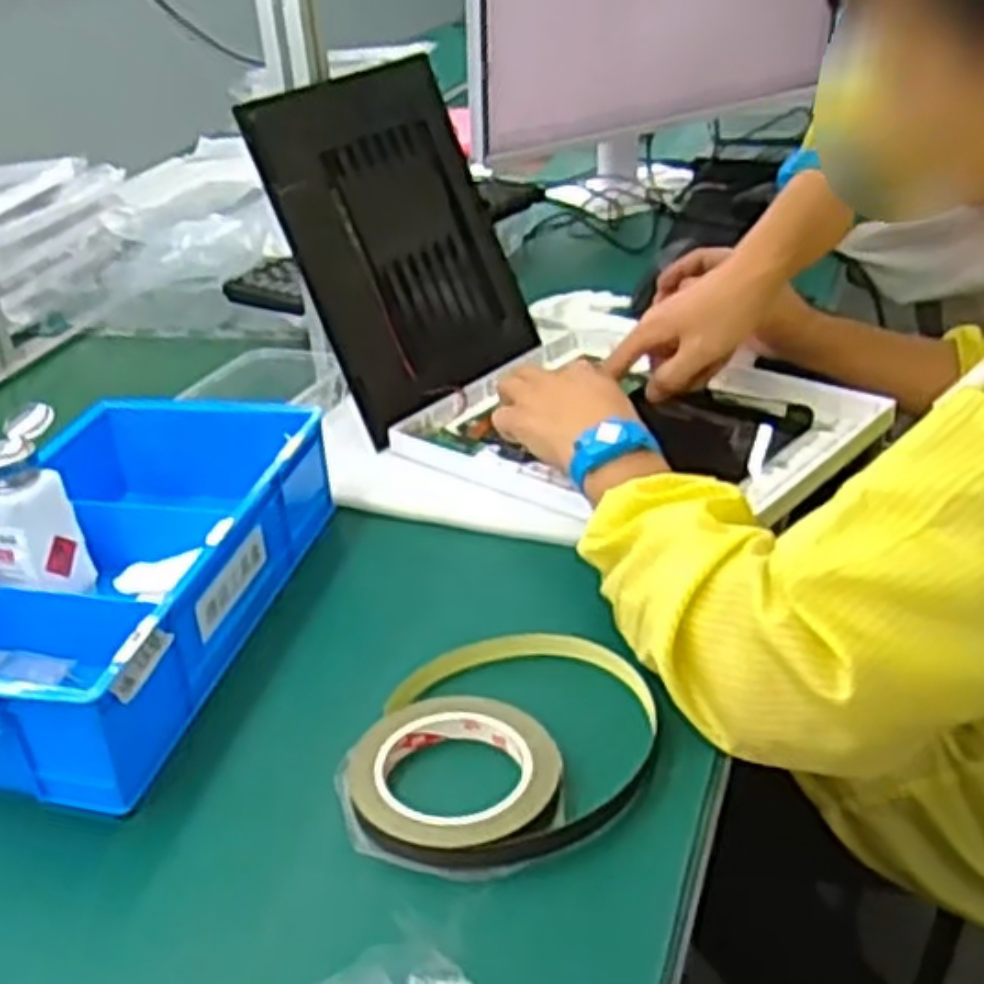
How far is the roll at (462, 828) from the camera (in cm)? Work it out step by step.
Edge pixels: (344, 773), (563, 773)
Real size ≈ 11.7 cm
Size in the image = 563 - 344 = 219 px
Focal length ≈ 1150 px
Distance = focal length × real size / size in the image = 1150 × 11.7 / 219 = 61.4 cm
